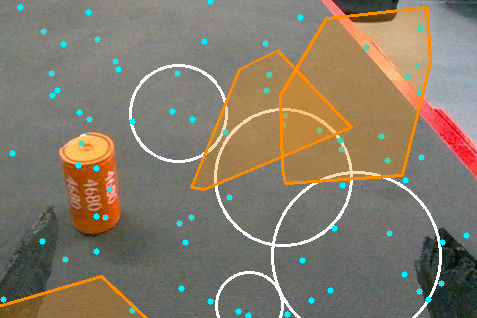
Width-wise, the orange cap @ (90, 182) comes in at 1.7 inches.
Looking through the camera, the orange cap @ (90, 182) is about 14.4 inches away.
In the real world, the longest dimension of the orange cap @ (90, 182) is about 3.5 inches.
